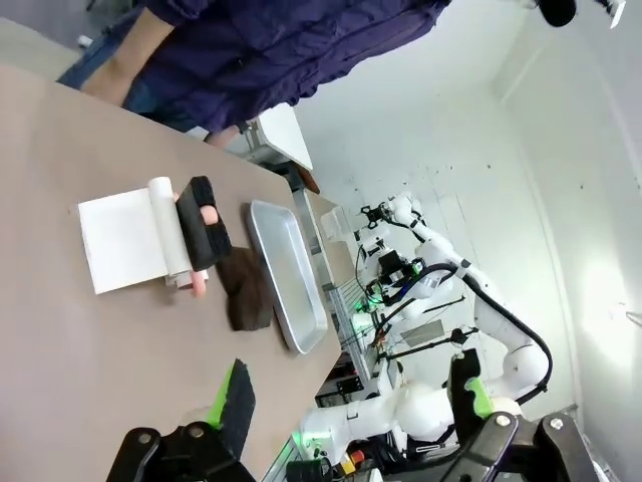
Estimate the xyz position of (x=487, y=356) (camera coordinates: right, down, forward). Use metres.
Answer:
(1.761, 1.172, 3.478)

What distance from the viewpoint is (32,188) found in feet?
0.92

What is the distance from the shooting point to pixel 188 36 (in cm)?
55.2

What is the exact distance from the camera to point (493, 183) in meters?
3.62

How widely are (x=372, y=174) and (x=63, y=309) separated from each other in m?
3.87

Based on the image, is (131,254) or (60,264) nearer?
(60,264)

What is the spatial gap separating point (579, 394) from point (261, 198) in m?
4.29

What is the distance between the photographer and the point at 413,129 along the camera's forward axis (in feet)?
12.58

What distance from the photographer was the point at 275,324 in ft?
2.44

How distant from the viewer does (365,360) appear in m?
2.17

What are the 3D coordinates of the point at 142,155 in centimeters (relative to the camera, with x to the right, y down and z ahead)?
(-26.5, -13.6, 48.8)

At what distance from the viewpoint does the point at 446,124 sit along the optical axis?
3.74m

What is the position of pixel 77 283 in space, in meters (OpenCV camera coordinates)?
(-0.248, 0.038, 0.314)

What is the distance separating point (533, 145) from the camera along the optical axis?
3241 millimetres

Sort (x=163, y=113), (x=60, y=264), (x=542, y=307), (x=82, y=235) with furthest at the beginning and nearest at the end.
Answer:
(x=542, y=307) → (x=163, y=113) → (x=82, y=235) → (x=60, y=264)

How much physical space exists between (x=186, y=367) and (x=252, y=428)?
0.563 ft

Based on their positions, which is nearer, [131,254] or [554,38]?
[131,254]

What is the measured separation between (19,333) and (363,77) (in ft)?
12.09

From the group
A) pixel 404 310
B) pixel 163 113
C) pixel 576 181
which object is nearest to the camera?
pixel 163 113

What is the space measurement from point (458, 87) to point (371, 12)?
3.62 metres

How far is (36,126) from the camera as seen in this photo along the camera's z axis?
11.64 inches

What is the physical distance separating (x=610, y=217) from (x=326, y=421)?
107.43 inches

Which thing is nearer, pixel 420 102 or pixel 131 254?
pixel 131 254
